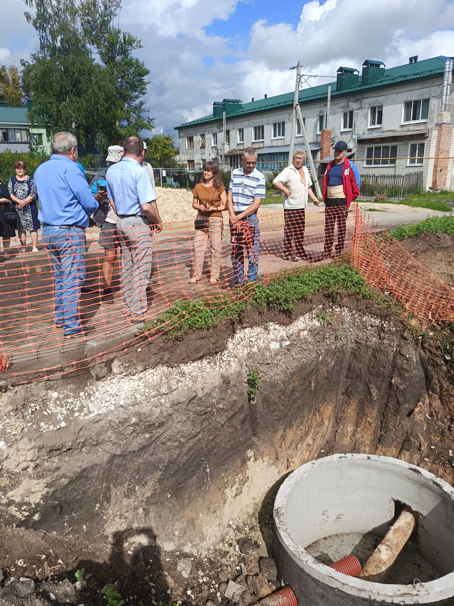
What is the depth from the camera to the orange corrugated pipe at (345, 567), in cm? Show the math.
Opposite edges: (329, 565), (361, 566)
True size parallel to the image plane ≈ 29.6 cm
Size in the image = √((361 - 329)² + (566 - 565)²) = 32 px
Focal length ≈ 420 px
Depth = focal length × true size / size in the image = 420 × 29.6 / 32 = 388.5 cm
